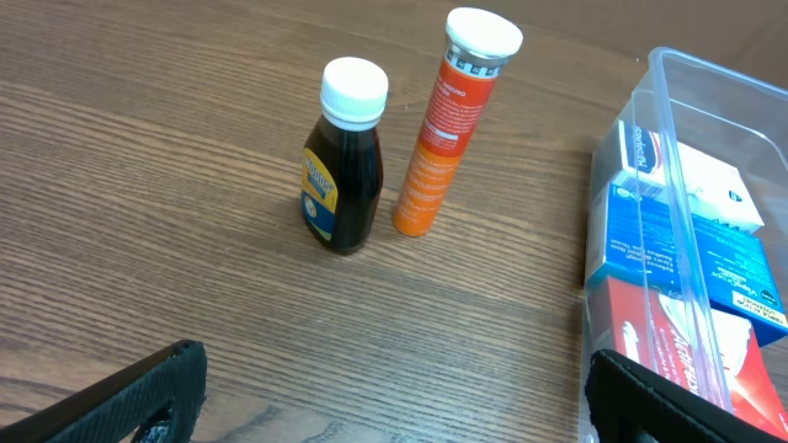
**image from the wrist: is it up or down to get on the container at (704, 106)**
Up

**Work out how far the gripper fingertips are from the blue box at (736, 275). (in mm)**
275 millimeters

**how should u move the fingers to reach the white cap at (353, 91) (side, height, depth)
(in mm)**
Left by 17 millimeters / up by 47 millimeters / forward by 109 millimeters

**how much left or right till im lined up with the dark bottle
(in mm)**
Left by 25 millimeters

**In the gripper's own coordinates, how far up or down is the dark bottle from its approach axis? (in mm)**
Up by 10 millimeters

**In the photo, does the container at (704, 106) appear to the left of the hand? Return a boolean.**
False

**Would the container at (704, 106) remain out ahead of the end effector after it moves 400 millimeters forward? Return a boolean.**
False

